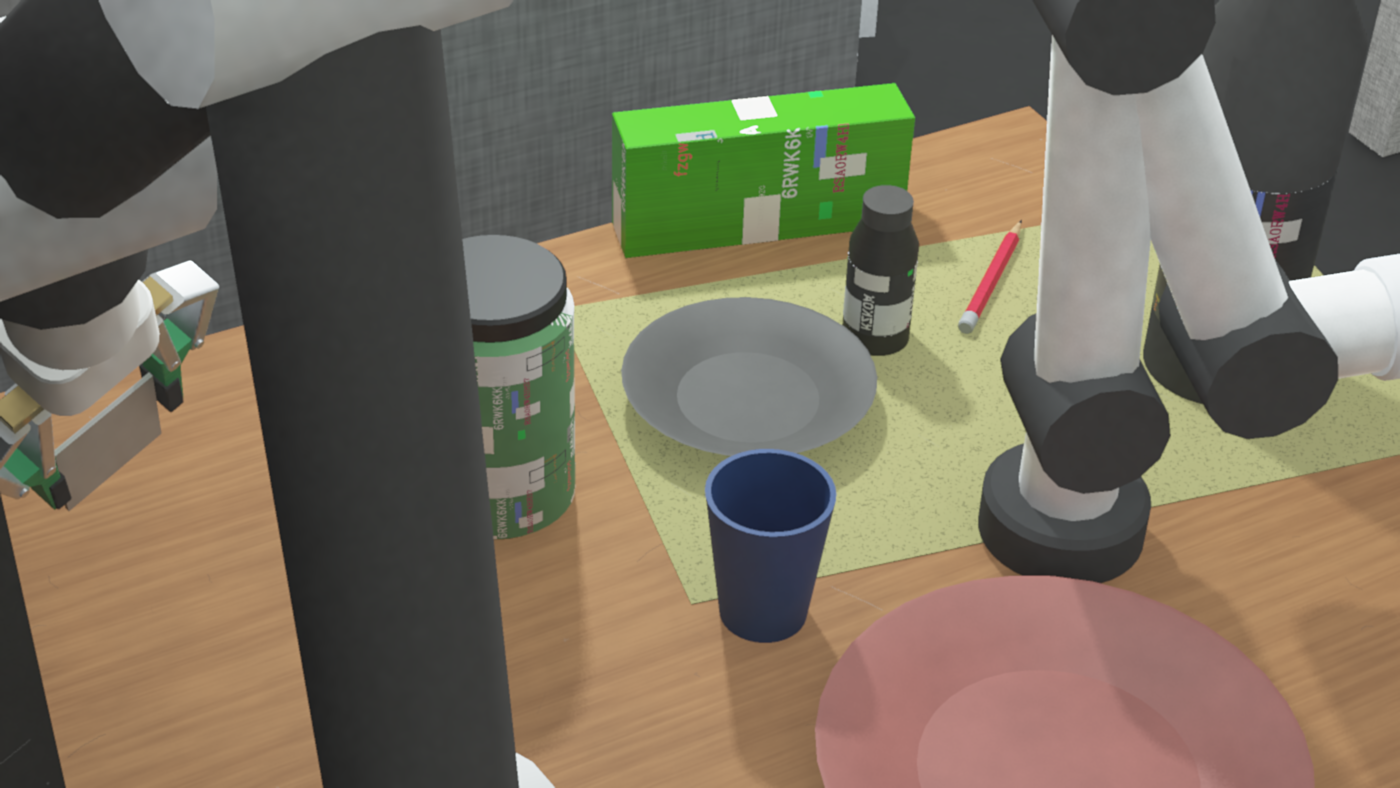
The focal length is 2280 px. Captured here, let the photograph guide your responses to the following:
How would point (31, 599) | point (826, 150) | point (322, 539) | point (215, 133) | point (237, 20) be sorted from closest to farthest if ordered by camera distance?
point (237, 20) → point (215, 133) → point (322, 539) → point (31, 599) → point (826, 150)

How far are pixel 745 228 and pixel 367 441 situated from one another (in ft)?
2.520

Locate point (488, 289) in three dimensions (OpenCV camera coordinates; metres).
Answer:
(-0.110, -0.054, 1.183)

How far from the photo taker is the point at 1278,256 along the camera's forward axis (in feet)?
4.260

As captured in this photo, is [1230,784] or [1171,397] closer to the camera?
[1230,784]

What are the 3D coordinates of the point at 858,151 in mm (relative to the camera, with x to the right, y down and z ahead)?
(102, -155, 1459)

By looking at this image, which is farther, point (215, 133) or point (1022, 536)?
point (1022, 536)

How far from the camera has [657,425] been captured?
4.287 ft

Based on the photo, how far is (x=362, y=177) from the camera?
26.73 inches

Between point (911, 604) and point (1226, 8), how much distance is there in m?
0.369

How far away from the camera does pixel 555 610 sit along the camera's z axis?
3.999 feet

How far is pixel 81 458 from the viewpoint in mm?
1042

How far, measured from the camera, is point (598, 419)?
134.4 cm

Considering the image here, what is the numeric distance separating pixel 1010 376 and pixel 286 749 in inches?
16.76

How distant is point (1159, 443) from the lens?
3.908 ft

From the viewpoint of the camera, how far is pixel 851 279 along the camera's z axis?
1374 millimetres

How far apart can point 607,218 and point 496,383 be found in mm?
659
